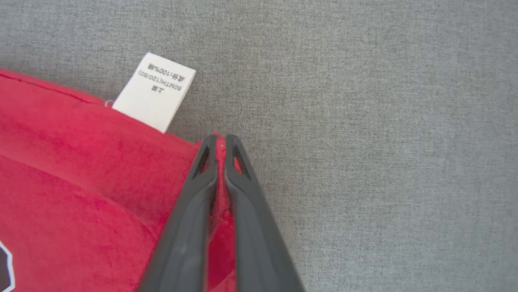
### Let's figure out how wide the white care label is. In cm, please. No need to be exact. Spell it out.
three centimetres

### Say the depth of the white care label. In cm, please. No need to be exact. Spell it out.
eleven centimetres

